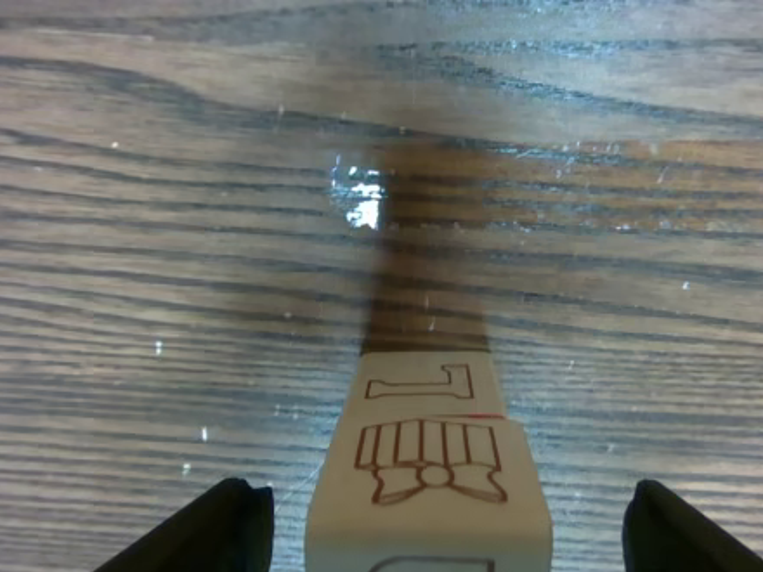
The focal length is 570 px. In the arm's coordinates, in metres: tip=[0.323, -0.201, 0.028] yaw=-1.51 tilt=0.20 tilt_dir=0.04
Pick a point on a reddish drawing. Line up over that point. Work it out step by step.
Reddish drawing: at (420, 453)
Where the gripper would land: (422, 512)
Gap right in the image ≈ 0.000 m
Gap up in the image ≈ 0.015 m
Image right, in the arm's axes = (cos(yaw), sin(yaw)) = (cos(-1.51), sin(-1.51)) = (0.061, -0.998)
Image up, in the arm's axes = (-sin(yaw), cos(yaw)) = (0.998, 0.061)
Move = gap right * image right + gap up * image up = 0.000 * (0.061, -0.998) + 0.015 * (0.998, 0.061) = (0.015, 0.001) m
Target = tip + move = (0.323, -0.201) + (0.015, 0.001) = (0.338, -0.200) m
Distance to move = sqrt(0.015^2 + 0.001^2) = 0.015 m
Already lined up (within 0.02 m)? 0.015 < 0.02, so yes
